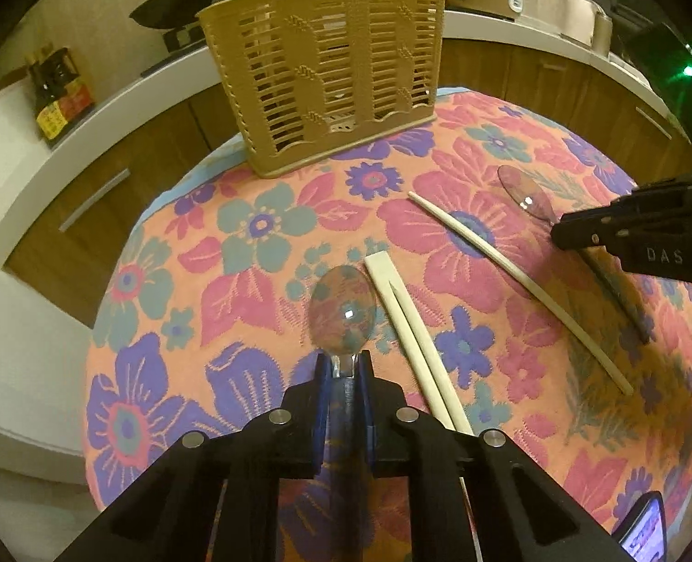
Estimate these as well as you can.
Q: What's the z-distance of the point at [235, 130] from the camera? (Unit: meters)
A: About 0.314 meters
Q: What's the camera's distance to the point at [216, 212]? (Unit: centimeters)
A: About 19.5 centimeters
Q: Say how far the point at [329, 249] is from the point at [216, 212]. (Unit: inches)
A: About 3.9 inches
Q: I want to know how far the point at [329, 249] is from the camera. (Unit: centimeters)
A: About 16.4 centimeters
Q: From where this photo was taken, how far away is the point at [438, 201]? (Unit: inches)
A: About 7.0 inches
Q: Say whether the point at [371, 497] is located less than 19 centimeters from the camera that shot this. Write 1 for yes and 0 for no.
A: 1
